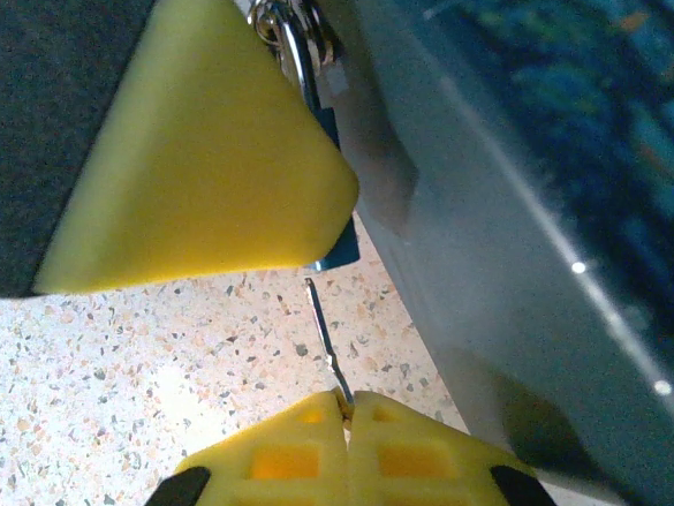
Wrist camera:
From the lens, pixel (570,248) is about 1.2 in away.
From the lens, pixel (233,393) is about 5.3 in away.
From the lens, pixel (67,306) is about 6.3 in away.
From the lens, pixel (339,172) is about 2.5 in away.
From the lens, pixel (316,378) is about 5.1 in away.
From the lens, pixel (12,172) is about 1.5 in away.
